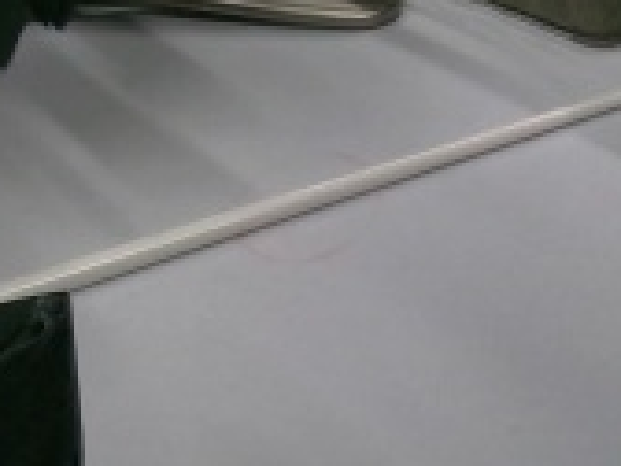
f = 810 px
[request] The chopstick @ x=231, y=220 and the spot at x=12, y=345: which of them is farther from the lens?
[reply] The chopstick @ x=231, y=220.
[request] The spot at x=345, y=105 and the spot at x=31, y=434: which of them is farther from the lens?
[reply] The spot at x=345, y=105.
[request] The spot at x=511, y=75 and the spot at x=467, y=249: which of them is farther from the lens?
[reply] The spot at x=511, y=75.
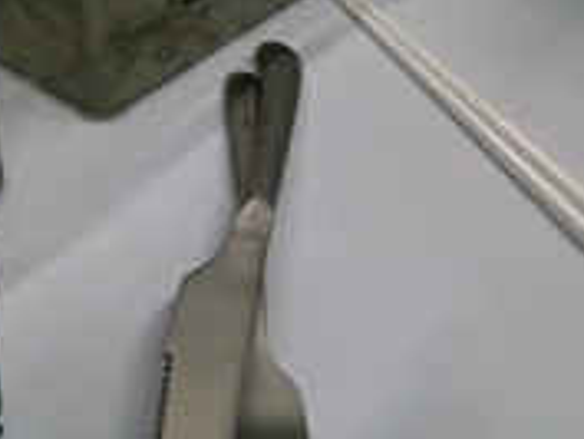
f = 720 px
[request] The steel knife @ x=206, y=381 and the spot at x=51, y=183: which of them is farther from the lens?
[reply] The spot at x=51, y=183.
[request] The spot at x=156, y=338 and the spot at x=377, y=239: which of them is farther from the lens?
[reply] The spot at x=377, y=239.
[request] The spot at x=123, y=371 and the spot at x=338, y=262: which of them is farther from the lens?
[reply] The spot at x=338, y=262.
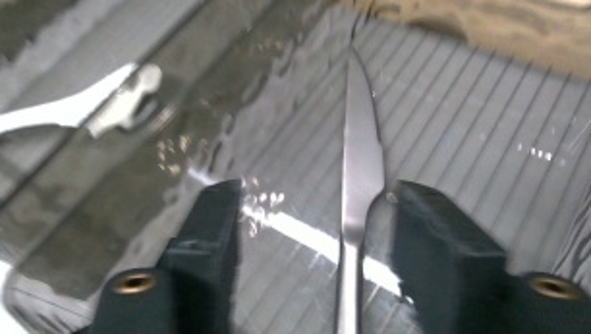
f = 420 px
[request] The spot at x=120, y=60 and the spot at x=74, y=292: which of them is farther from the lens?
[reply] The spot at x=120, y=60.
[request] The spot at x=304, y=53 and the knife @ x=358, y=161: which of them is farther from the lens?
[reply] The spot at x=304, y=53.
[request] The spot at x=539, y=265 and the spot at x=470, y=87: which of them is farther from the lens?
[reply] The spot at x=470, y=87.
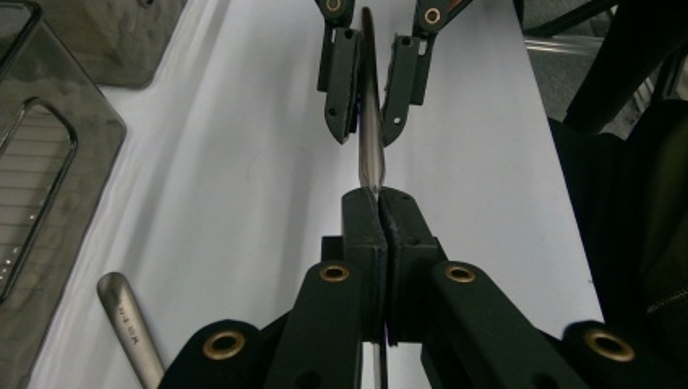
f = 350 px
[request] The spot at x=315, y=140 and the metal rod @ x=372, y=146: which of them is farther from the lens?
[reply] The spot at x=315, y=140.
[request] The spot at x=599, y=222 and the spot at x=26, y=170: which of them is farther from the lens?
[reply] The spot at x=599, y=222.
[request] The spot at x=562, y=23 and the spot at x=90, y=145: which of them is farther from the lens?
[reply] The spot at x=562, y=23.
